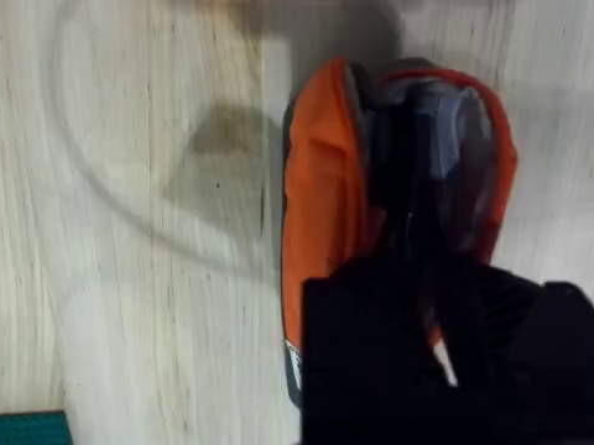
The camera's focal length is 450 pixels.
Pixel (249, 110) sits 25.7 cm from the camera.
The 3D distance between pixel (157, 188) and pixel (21, 242) comes to 9.3 cm.
The camera's distance to pixel (104, 213) comes out to 27.6 cm.
